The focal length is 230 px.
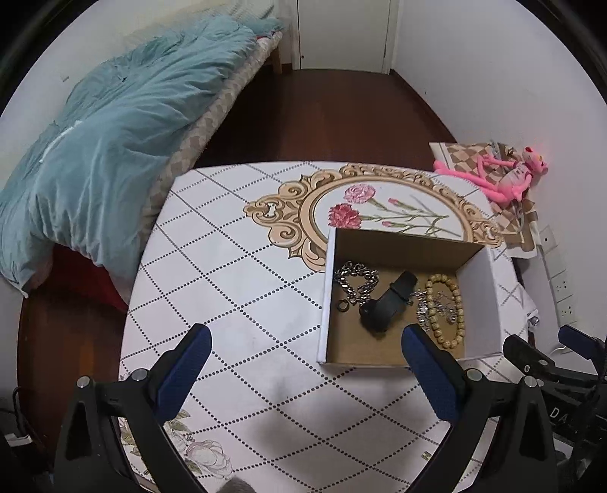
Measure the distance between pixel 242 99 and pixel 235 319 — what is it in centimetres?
170.8

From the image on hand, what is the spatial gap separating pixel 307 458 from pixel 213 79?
2.517 feet

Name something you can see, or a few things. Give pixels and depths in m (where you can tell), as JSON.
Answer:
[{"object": "dark ring", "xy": [344, 305]}, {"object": "black watch", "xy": [386, 303], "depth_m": 0.198}, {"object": "wooden bead bracelet", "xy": [448, 307]}, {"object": "open cardboard box", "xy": [482, 296], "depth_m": 0.196}, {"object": "silver chain", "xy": [359, 278]}, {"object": "teal duvet", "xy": [99, 144]}]

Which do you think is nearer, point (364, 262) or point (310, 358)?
point (310, 358)

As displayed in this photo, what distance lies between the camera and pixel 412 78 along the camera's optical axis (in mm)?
1303

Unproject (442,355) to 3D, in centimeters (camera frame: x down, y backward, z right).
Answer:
(3.9, -7.6, 5.5)

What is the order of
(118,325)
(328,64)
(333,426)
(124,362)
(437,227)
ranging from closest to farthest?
(333,426) < (124,362) < (437,227) < (118,325) < (328,64)

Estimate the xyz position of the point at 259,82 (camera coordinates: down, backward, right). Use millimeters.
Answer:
(-1473, -1530, -388)

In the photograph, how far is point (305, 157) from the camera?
1.013 metres

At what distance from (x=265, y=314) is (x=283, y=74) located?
2.191 meters

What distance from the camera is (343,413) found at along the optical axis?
0.195m

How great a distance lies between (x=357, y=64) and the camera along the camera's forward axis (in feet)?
5.195

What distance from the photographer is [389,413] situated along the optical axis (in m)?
0.191

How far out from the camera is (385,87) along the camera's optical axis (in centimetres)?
147.1

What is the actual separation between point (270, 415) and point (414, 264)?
229 mm

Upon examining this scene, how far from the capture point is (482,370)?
199 millimetres

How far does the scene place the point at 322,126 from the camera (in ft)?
3.738

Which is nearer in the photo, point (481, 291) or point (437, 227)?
point (481, 291)
